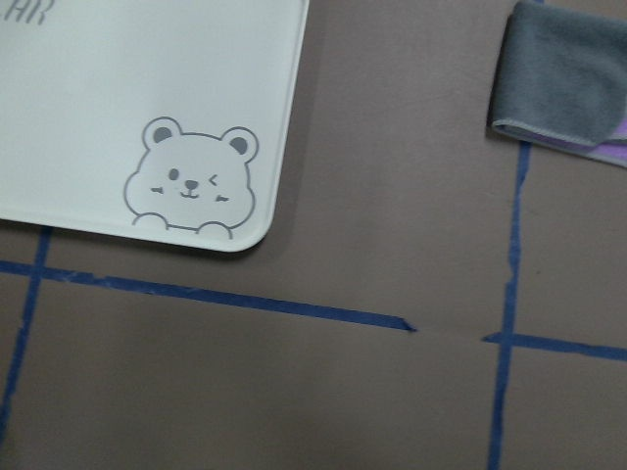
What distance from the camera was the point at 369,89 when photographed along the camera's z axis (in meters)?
0.403

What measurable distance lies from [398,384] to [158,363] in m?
0.197

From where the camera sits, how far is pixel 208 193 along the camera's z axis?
390 mm

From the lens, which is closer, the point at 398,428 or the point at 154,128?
the point at 398,428

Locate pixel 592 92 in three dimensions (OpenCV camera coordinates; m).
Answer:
(0.239, -0.121, 0.388)

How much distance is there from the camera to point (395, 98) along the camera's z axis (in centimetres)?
40.1

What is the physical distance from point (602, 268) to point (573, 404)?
0.375 ft

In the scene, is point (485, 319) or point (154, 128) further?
point (154, 128)

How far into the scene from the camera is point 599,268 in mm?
378

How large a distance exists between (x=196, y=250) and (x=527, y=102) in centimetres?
30.8

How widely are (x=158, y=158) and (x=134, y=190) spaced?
0.035 m

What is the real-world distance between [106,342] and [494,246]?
33.3 centimetres

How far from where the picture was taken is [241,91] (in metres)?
0.403

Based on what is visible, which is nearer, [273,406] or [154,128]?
[273,406]

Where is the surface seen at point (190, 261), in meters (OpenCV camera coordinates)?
(-0.105, 0.024, 0.383)

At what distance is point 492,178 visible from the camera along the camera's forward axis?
15.35 inches

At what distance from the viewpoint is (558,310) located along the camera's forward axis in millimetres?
374

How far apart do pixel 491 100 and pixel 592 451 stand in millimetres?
302

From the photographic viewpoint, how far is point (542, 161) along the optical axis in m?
0.392

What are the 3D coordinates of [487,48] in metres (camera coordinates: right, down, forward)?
(0.155, -0.167, 0.407)

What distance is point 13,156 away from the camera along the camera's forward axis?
396mm
